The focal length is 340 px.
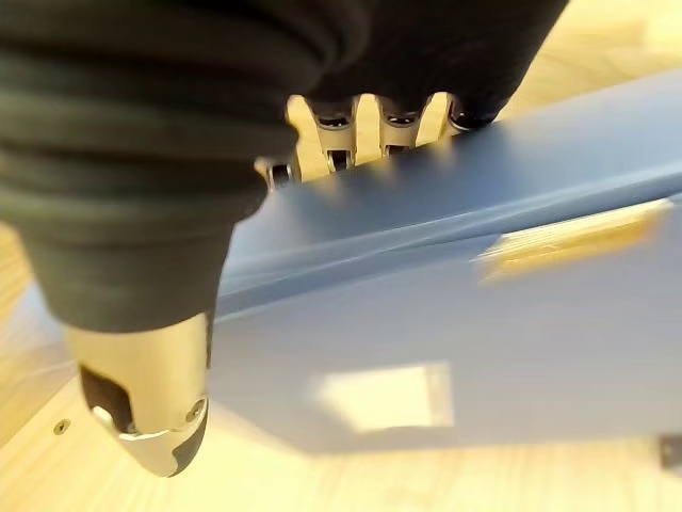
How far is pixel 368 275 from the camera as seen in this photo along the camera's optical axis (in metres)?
0.10

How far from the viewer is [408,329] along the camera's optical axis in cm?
12.2

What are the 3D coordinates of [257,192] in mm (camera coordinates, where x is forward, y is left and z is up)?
(62, 12, 15)

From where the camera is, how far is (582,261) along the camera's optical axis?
0.294 feet

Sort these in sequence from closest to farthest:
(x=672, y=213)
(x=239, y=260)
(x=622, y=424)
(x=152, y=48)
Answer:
(x=152, y=48) → (x=672, y=213) → (x=239, y=260) → (x=622, y=424)

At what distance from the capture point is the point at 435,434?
0.19m

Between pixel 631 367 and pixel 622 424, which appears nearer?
pixel 631 367

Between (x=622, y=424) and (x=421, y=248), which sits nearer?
(x=421, y=248)

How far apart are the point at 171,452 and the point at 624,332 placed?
152 mm

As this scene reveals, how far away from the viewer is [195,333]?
7.1cm

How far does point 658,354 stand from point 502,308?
0.07 meters

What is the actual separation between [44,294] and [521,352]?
149mm

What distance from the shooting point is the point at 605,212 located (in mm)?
81

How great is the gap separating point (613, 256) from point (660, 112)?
3.4 cm

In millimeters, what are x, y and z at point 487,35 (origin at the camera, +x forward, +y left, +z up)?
(64, -31, 45)

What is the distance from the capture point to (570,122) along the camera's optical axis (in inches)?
3.56

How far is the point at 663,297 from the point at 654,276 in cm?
1.3

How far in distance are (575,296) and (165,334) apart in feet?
0.37

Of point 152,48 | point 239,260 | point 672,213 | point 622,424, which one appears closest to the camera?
point 152,48

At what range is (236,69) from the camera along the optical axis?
47mm

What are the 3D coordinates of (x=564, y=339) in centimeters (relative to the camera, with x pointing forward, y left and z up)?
(12.5, -8.9, -2.5)

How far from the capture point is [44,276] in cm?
5.8

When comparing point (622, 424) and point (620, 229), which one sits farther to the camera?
point (622, 424)
